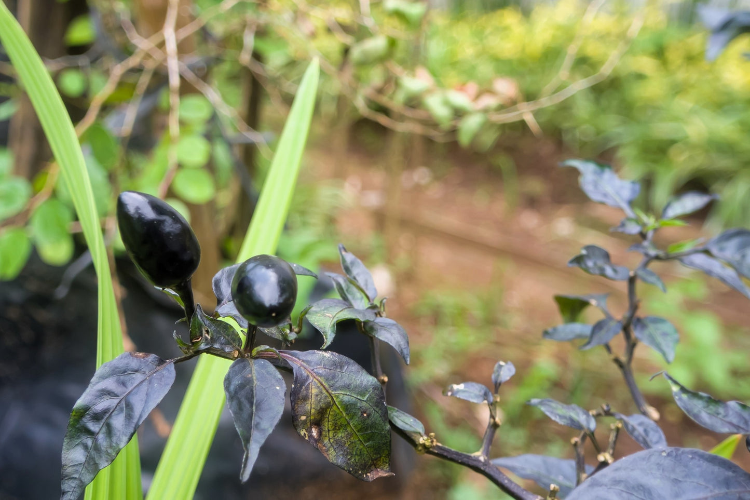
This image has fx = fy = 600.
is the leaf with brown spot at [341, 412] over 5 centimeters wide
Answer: No
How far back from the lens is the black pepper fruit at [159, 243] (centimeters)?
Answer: I'd say 11.6 centimeters.
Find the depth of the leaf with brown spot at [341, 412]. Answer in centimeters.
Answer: Around 12.6 centimeters.
